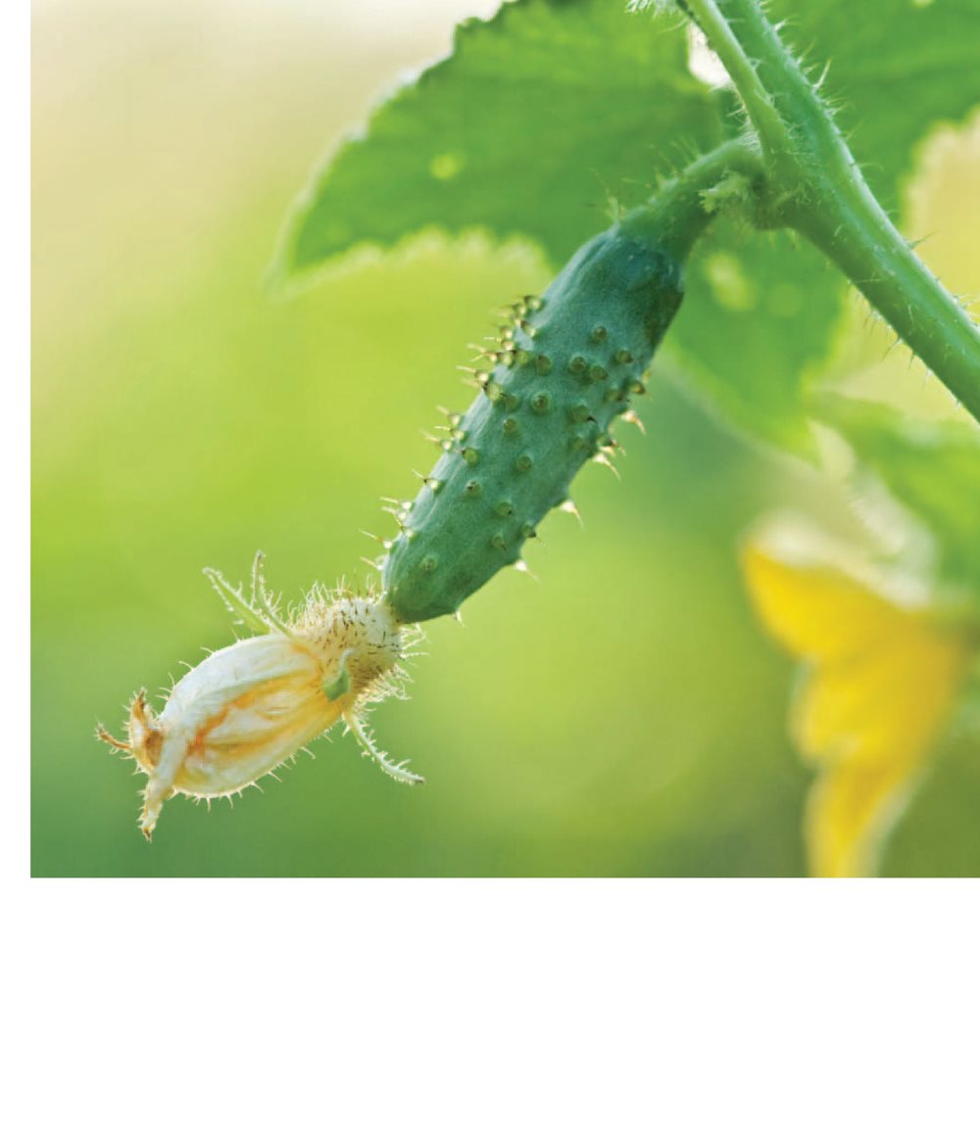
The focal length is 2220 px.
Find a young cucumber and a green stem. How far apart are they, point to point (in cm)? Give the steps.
Young cucumber: pixel (534, 419), depth ≈ 21.6 cm
Green stem: pixel (693, 198), depth ≈ 22.1 cm
Gap across the image ≈ 2.8 cm
Depth gap = 22.1 − 21.6 = 0.5 cm
Straight-line distance = √(gap across the image² + depth gap²) = √(2.8² + 0.5²) = 2.8 cm
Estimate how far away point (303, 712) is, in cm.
21.6
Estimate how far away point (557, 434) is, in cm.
21.5
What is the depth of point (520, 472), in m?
0.215
